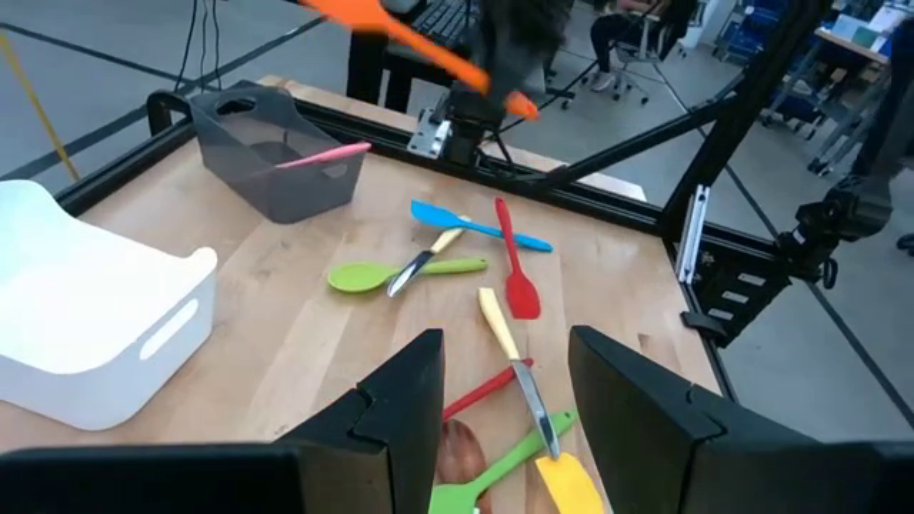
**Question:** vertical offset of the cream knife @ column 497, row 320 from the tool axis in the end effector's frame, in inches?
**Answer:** Down 6.8 inches

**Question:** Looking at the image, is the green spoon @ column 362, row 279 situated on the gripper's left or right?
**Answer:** Left

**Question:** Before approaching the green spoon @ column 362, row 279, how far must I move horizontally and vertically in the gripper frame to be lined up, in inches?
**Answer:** Left 4.6 inches, then down 5.1 inches

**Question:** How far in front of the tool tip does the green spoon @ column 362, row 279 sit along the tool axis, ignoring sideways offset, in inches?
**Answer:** Around 14.3 inches

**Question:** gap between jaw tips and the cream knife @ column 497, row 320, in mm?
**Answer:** Around 391 millimetres

